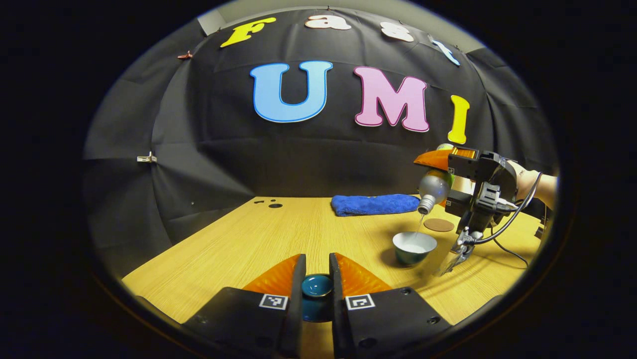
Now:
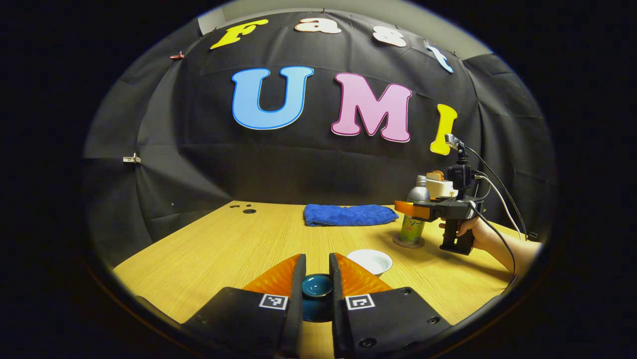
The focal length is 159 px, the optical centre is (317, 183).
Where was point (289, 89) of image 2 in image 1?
[311, 82]
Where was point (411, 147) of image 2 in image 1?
[431, 136]
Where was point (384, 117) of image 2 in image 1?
[404, 108]
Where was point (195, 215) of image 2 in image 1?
[216, 212]
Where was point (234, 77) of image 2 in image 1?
[252, 72]
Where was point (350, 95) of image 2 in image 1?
[370, 88]
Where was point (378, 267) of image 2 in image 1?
[422, 248]
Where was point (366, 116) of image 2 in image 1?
[387, 107]
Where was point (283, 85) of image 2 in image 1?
[304, 78]
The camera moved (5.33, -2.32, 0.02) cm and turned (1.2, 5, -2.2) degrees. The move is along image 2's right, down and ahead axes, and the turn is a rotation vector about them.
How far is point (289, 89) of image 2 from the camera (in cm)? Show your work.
Match in image 1: (311, 82)
Lens distortion: too large to triangulate
Depth by eye ~ 52.0 cm
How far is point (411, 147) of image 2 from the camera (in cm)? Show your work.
Match in image 1: (431, 136)
Lens distortion: too large to triangulate
Depth by eye ~ 63.6 cm
